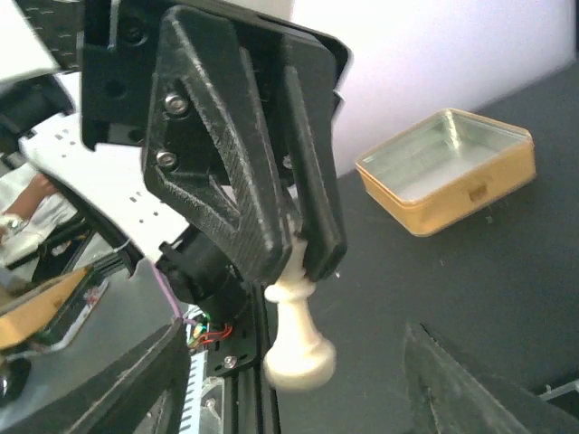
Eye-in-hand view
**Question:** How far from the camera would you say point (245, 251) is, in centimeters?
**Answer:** 9.2 cm

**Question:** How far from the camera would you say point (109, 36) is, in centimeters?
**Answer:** 11.2 cm

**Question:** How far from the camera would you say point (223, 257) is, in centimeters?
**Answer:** 43.9 cm

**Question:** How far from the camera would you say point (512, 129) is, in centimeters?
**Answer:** 45.7 cm

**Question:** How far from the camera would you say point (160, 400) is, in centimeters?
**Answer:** 8.1 cm

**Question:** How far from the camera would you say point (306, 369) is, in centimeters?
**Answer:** 9.1 cm

